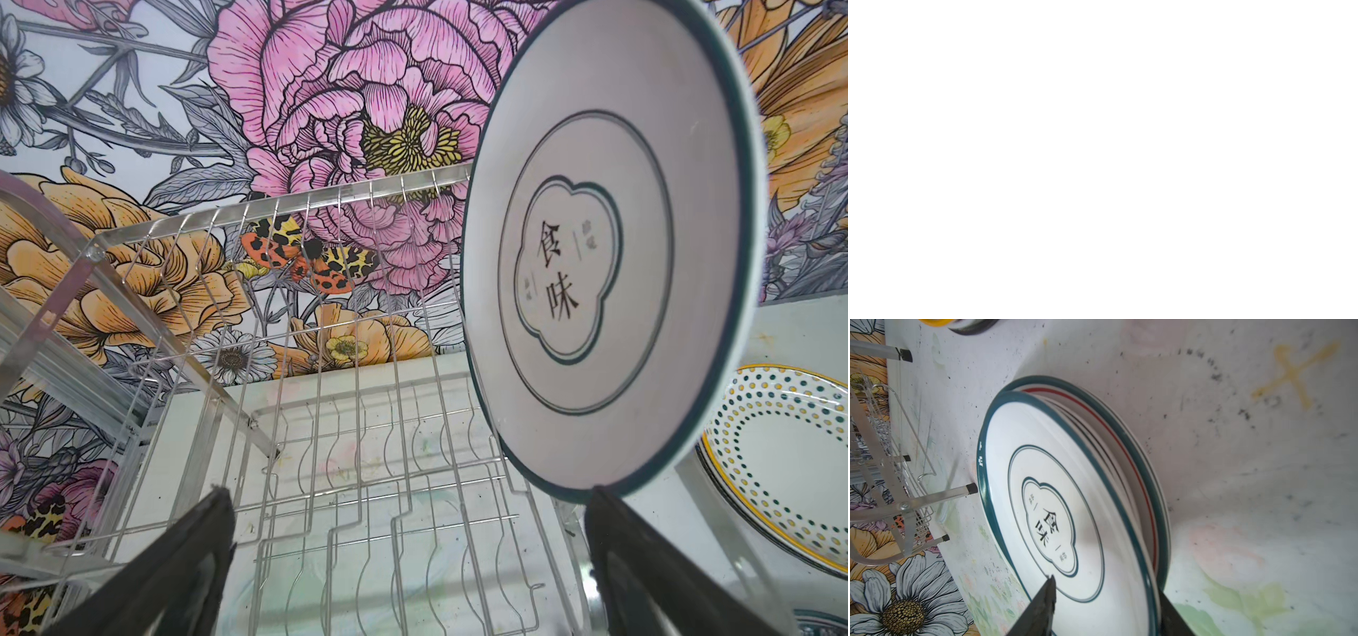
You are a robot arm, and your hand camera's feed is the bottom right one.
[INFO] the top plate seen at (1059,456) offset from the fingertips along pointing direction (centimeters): 3
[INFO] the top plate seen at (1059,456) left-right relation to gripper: left
